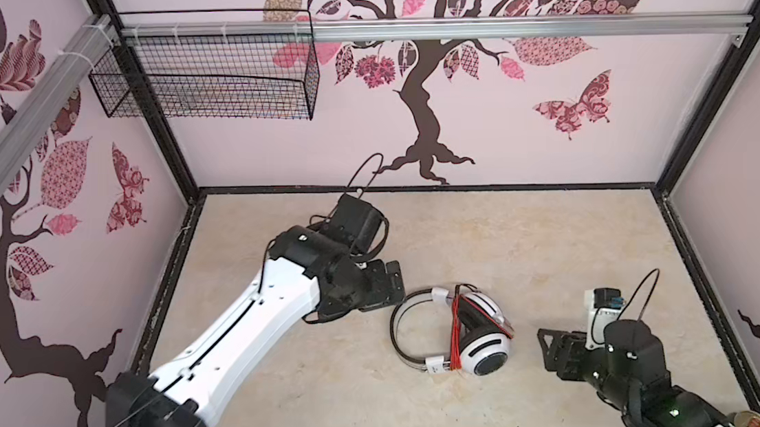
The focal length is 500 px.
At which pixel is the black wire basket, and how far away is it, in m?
(187, 80), 1.227 m
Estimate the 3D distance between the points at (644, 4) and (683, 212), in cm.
53.5
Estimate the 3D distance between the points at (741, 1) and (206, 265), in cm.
118.7
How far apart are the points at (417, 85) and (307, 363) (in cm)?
61.2
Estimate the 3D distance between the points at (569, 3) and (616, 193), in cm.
49.1
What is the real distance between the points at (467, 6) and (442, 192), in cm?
44.2
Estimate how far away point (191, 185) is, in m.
1.217
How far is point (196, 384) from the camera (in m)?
0.442
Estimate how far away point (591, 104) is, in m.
1.127
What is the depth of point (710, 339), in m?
0.989
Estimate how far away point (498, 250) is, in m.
1.125
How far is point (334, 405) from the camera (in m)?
0.904
